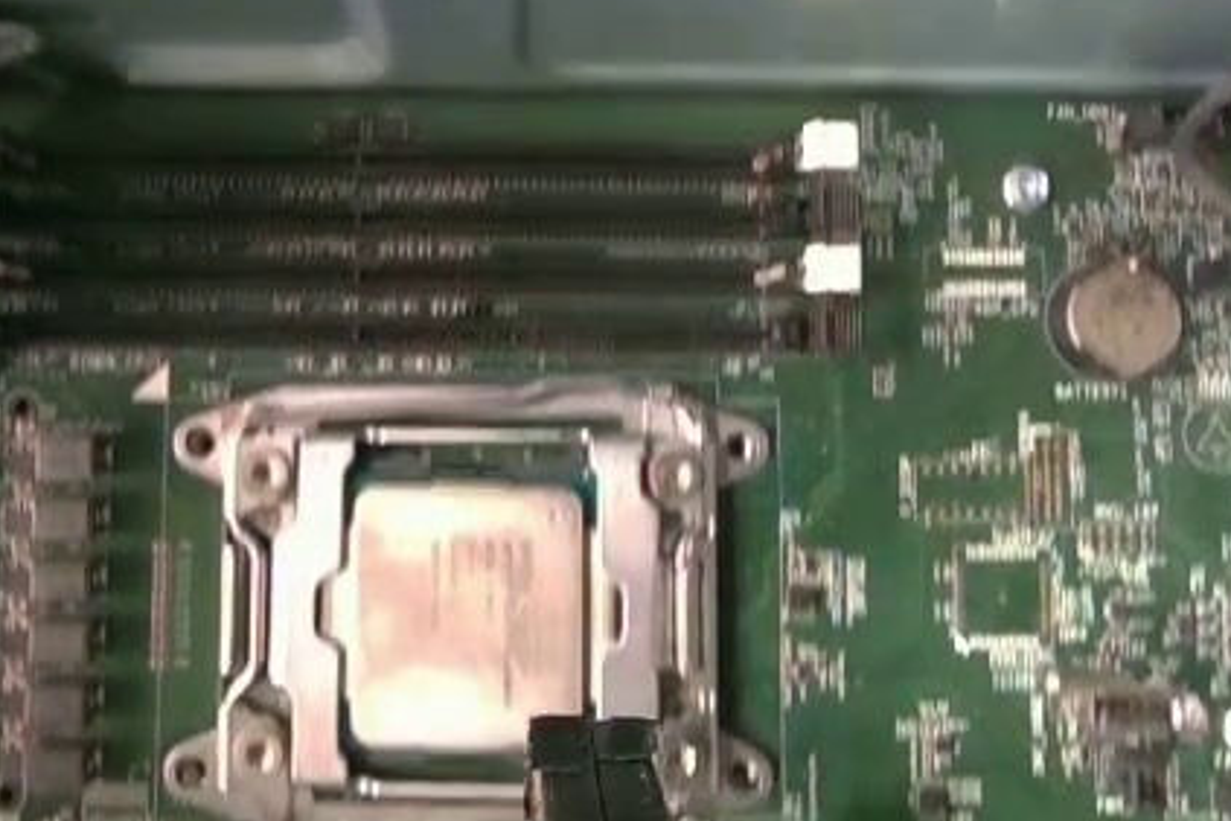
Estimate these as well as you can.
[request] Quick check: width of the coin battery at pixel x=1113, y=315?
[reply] 23 mm.
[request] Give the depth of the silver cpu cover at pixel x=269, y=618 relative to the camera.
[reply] 194 mm.
